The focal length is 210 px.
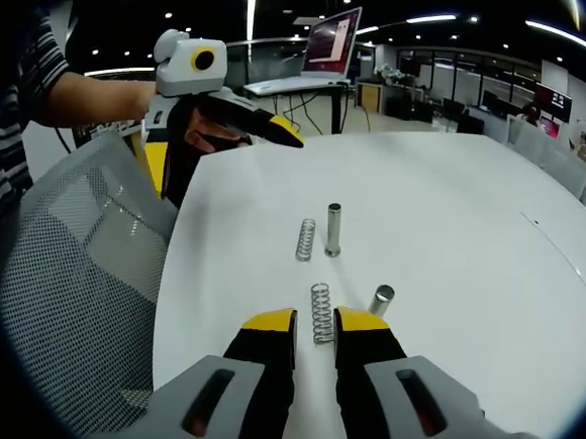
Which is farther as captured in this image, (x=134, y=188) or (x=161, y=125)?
(x=134, y=188)

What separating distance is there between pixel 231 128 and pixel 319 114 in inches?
148.05

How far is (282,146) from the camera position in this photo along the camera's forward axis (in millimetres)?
499

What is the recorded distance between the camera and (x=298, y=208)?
0.286 meters

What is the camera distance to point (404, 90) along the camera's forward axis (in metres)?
3.592

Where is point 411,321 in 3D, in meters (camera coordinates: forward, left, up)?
(0.143, -0.097, -0.085)

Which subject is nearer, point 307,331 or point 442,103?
point 307,331

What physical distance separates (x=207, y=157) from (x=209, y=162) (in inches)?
1.80

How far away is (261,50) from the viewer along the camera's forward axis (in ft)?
12.978

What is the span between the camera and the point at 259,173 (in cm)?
38.6

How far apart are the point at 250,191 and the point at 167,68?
8.78 inches

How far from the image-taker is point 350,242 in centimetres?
22.7

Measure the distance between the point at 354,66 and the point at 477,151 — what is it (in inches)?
199.82

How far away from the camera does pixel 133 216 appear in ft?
0.740

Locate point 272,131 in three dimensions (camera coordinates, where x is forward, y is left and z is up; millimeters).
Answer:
(223, 24, 97)

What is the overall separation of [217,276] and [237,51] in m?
5.691

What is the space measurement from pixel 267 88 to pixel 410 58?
5.675 meters

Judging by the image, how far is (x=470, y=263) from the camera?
17.6 cm

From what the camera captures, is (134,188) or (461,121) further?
(461,121)

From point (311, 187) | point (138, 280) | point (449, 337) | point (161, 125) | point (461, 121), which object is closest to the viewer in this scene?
point (449, 337)

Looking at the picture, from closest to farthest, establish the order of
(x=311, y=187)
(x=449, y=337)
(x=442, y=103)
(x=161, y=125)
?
(x=449, y=337) → (x=161, y=125) → (x=311, y=187) → (x=442, y=103)

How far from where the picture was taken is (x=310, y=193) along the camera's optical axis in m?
0.313

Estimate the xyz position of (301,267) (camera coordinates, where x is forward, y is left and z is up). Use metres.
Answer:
(0.204, -0.008, -0.047)
